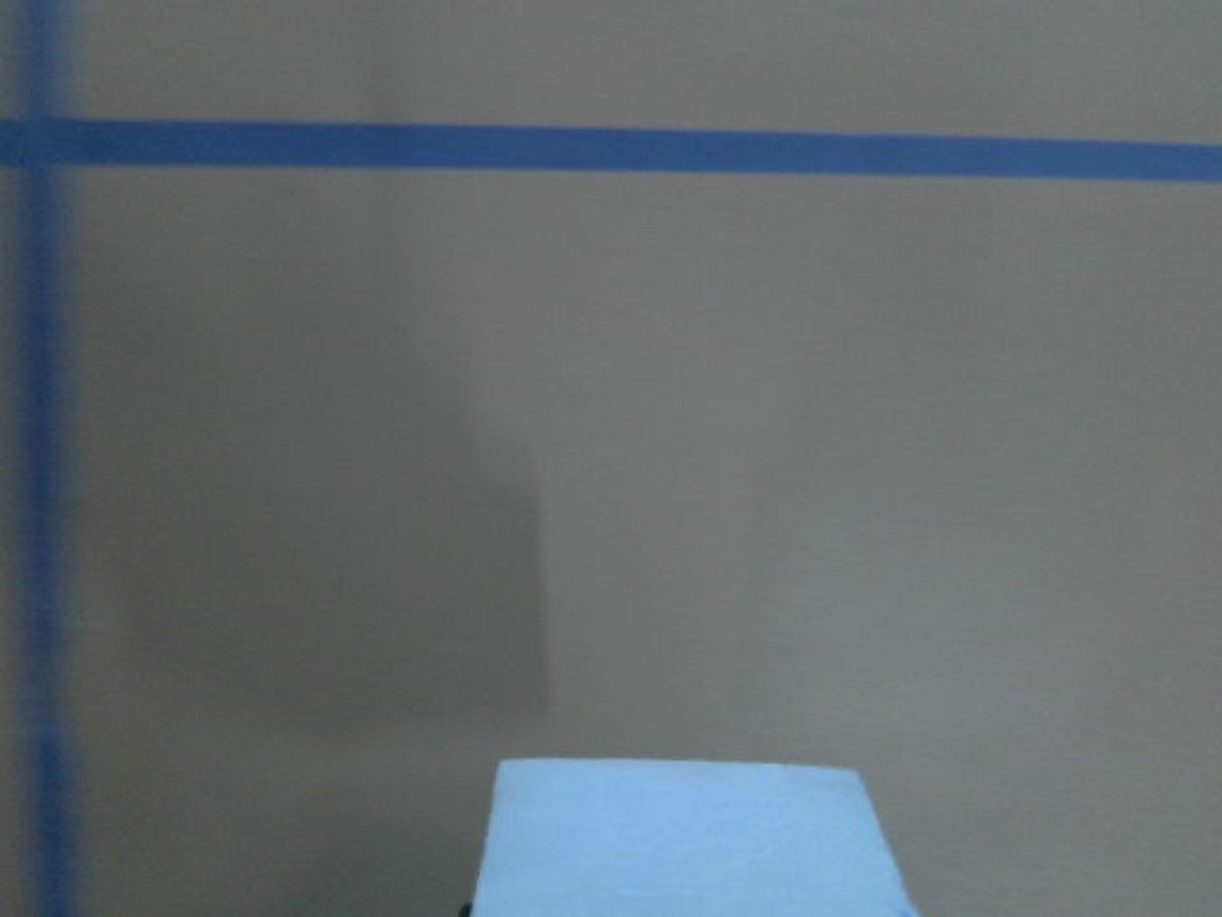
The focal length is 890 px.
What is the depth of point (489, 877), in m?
0.128
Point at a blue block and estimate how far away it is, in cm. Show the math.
Pixel: (592, 839)
Edges: (487, 837), (883, 837)
Apparent size = 883 − 487 = 396 px
Real size ≈ 6.3 cm
Depth = focal length × real size / apparent size = 890 × 6.3 / 396 = 14.2 cm
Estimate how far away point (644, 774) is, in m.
0.151
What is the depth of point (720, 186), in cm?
22.2
